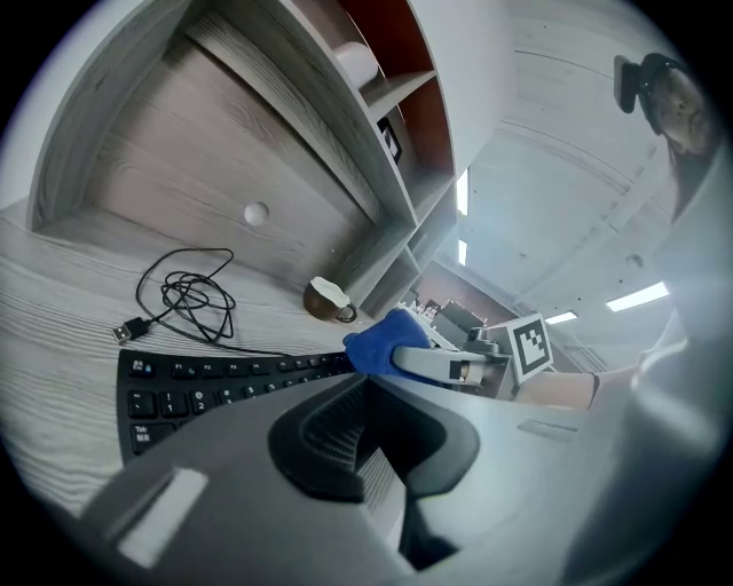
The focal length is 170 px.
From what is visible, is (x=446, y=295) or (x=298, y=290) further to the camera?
(x=446, y=295)

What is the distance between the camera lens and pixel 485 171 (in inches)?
71.46

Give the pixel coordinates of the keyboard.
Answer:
(206, 385)

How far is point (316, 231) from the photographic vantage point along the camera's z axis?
0.419 metres

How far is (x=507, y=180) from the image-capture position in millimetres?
1663

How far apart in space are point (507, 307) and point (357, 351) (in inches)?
235.10

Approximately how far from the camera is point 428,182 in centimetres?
47.8

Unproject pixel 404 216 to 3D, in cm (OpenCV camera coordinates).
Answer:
(11.1, -21.2, 45.7)

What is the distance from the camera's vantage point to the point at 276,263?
0.391 meters

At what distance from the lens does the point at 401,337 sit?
0.205 meters

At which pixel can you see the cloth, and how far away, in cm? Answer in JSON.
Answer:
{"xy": [387, 338], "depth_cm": 20.3}

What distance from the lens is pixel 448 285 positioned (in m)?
5.263

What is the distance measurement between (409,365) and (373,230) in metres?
0.450

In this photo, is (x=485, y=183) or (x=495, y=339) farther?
(x=485, y=183)

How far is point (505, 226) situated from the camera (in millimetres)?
2393

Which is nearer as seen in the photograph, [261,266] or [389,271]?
[261,266]

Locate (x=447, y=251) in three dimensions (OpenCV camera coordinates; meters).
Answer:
(2.443, -1.215, 4.810)

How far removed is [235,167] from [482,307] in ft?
19.381

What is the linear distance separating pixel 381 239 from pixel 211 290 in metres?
0.440
